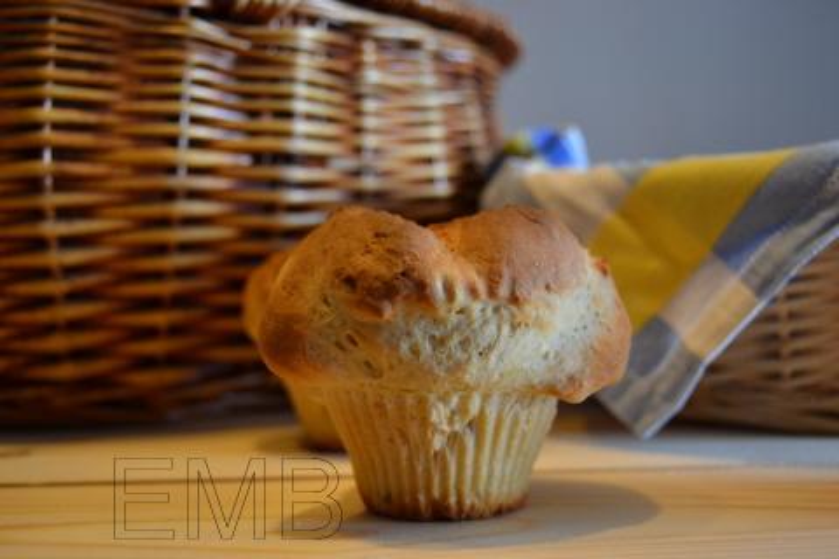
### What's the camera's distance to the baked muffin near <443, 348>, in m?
0.351 m.

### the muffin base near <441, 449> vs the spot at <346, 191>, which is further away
The spot at <346, 191>.

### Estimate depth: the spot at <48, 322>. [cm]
48.1 cm.

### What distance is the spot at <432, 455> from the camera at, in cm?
37.1 cm.

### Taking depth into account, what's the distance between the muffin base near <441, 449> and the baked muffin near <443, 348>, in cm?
3.2 cm.

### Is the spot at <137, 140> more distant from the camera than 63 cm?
No.

